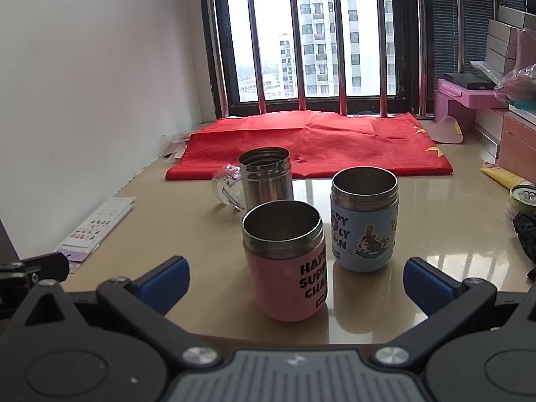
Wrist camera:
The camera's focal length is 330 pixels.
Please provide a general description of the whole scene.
Several cups with metallic interiors stand on a glossy beige surface, with the dark jaws of a gripper visible in the foreground. A red cloth is spread out behind them, and assorted boxes and other items are piled on the right. A tall building can be seen outside.
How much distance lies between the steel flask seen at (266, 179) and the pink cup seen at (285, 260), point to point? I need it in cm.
11.9
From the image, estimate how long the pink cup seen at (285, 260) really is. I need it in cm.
13.2
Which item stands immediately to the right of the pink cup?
A light blue cup with a printed design stands immediately to the right of the pink cup.
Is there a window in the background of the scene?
Yes, there is a window in the background.
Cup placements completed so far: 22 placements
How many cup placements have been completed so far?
22 placements.
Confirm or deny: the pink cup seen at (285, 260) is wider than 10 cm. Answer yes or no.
no
